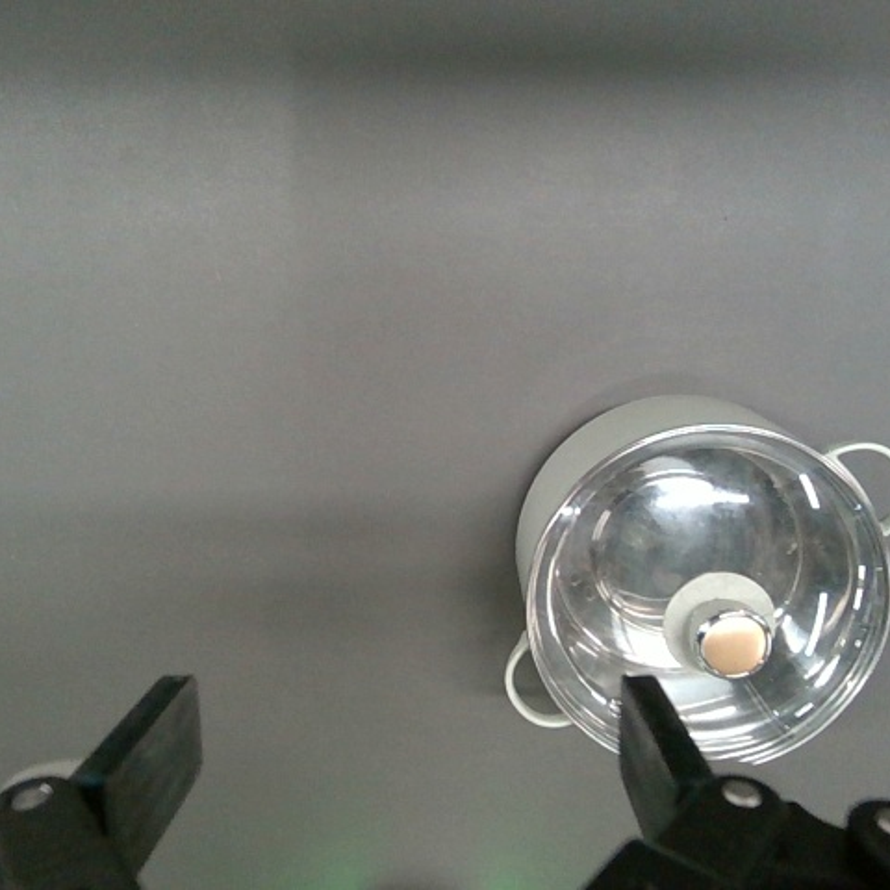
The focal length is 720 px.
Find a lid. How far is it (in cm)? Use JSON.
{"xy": [785, 570], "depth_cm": 56.0}
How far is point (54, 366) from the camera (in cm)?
60.8
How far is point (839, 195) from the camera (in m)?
0.54
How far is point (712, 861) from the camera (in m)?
0.09
